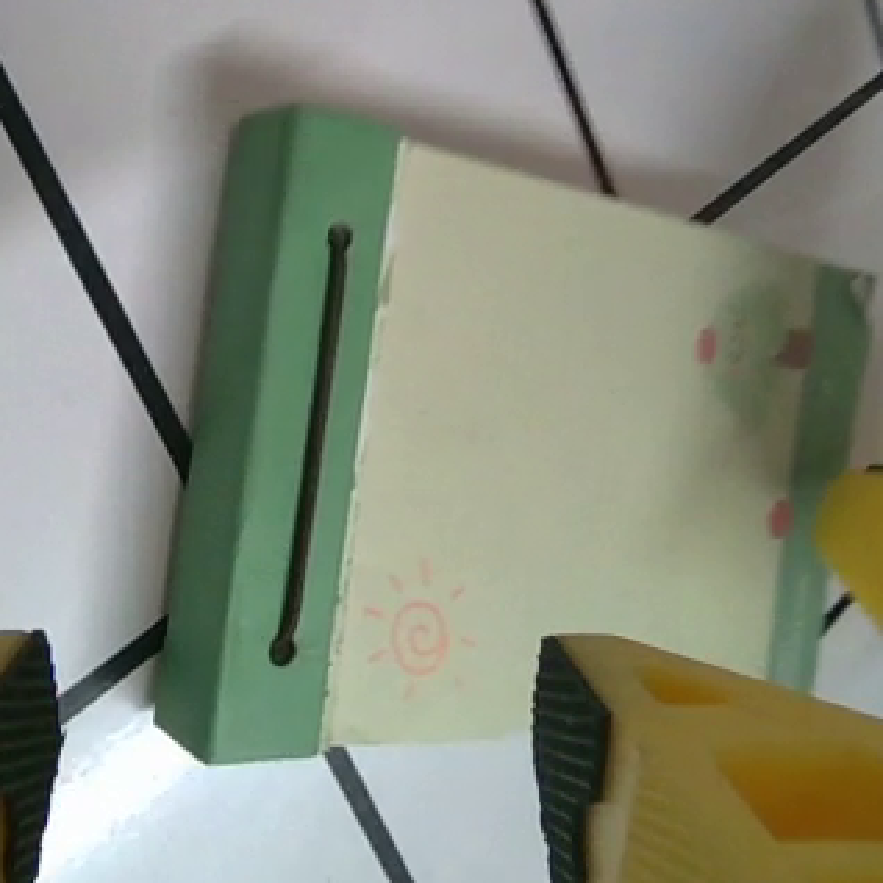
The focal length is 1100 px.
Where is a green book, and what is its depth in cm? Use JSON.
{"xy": [562, 451], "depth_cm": 18.4}
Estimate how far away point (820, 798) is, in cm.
7.2
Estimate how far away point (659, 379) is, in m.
0.196
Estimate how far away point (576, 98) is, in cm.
20.6
